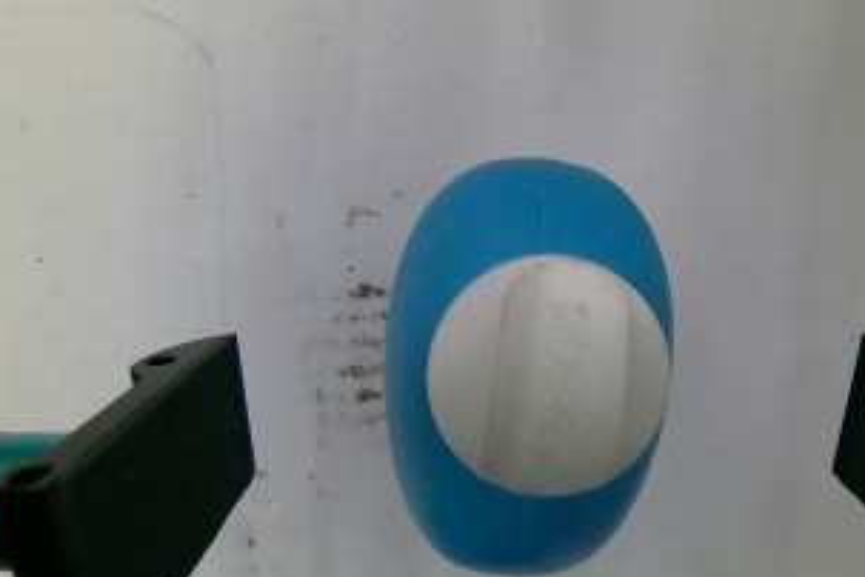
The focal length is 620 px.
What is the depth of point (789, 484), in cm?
28.1
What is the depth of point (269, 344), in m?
0.269
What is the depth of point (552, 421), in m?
0.077
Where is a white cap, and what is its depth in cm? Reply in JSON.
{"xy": [549, 352], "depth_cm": 7.4}
